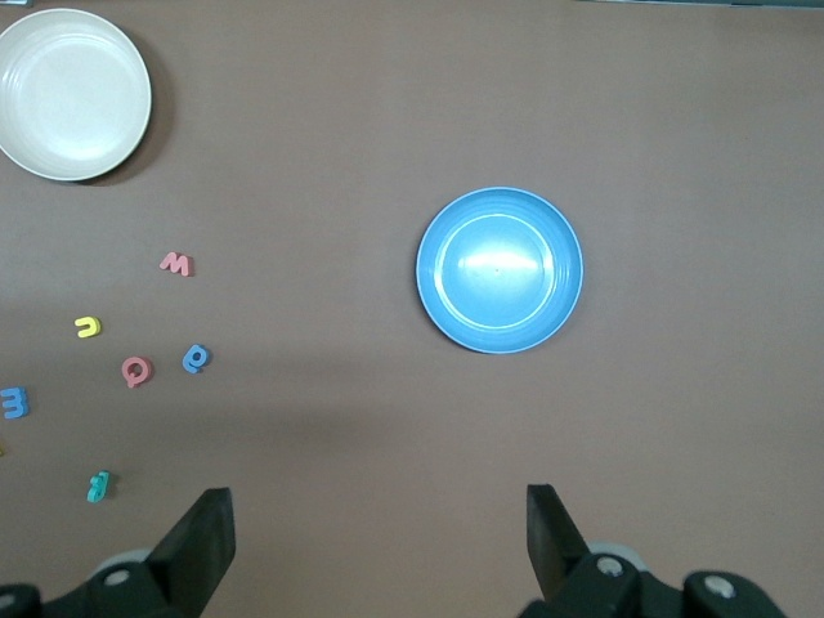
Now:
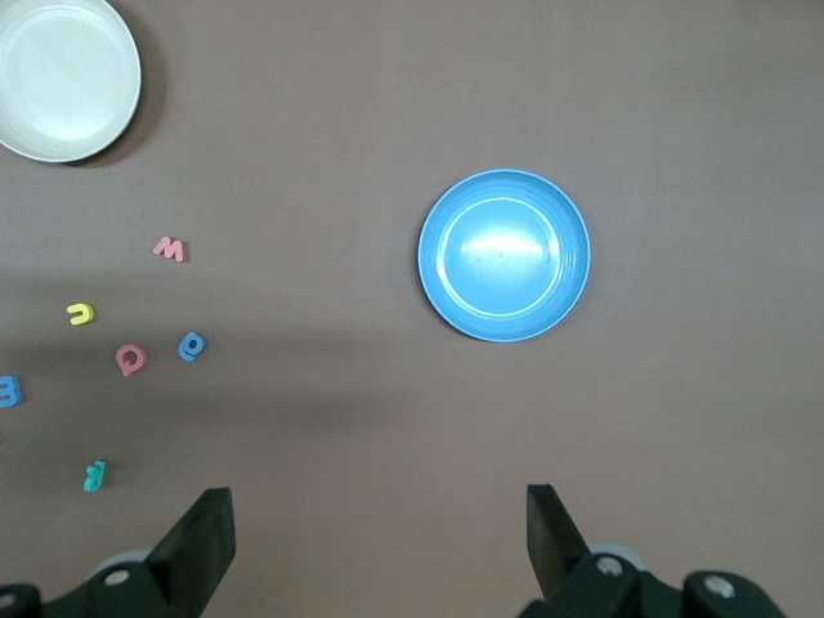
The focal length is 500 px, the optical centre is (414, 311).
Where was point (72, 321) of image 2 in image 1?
[80, 334]
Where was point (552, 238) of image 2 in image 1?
[546, 253]
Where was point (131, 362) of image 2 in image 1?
[137, 374]
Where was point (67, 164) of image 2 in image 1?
[78, 182]
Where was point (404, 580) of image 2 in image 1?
[403, 590]
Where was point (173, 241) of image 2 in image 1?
[179, 256]
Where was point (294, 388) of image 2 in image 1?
[295, 399]
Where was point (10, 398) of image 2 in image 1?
[17, 410]
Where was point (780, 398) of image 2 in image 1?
[771, 408]
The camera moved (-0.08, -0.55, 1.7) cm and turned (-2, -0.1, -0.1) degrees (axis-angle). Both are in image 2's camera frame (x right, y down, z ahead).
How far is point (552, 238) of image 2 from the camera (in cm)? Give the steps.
Match in image 1: (546, 253)
Lens distortion: small
Corrected for the turn = (546, 253) rotated by (2, 0.1, 0.1) degrees = (548, 235)
Disparity in x = 548 - 552 = -4 px, too small to triangulate
Depth by eye ≈ 58.5 cm
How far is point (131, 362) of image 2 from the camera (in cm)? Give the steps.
Match in image 1: (137, 374)
Lens distortion: small
Corrected for the turn = (137, 374) rotated by (2, 0.1, 0.1) degrees = (139, 356)
Disparity in x = 139 - 131 = 8 px, too small to triangulate
Depth by eye ≈ 59.7 cm
